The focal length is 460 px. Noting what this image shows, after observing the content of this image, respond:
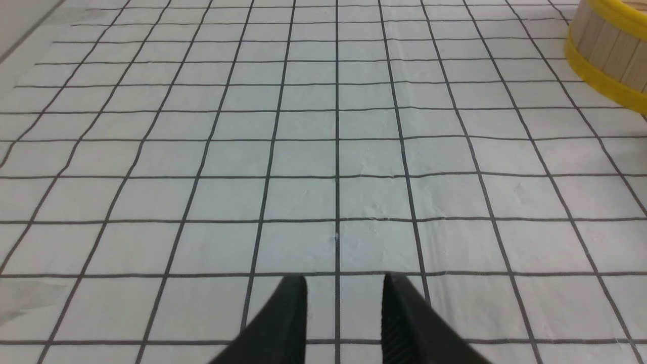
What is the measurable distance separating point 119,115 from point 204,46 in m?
0.12

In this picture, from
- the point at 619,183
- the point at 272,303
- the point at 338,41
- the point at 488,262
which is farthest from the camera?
the point at 338,41

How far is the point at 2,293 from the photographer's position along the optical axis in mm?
238

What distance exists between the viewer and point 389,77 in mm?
397

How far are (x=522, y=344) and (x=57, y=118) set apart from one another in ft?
1.16

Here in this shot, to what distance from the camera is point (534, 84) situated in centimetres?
38.7

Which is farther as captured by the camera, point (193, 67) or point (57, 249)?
point (193, 67)

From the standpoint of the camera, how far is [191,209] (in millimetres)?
281

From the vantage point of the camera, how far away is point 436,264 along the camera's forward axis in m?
0.25

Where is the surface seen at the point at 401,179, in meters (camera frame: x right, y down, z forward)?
(0.049, -0.005, 0.300)

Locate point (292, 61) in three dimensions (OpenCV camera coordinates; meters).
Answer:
(-0.031, -0.116, 0.418)

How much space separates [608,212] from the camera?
10.99 inches

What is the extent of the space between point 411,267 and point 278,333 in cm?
17.3

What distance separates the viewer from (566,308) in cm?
23.1

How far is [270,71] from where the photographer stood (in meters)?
0.41

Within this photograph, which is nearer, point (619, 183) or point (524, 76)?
point (619, 183)

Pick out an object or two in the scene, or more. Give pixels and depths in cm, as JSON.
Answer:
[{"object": "basket", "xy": [606, 45], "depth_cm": 35.3}]

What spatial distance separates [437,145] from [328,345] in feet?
0.56
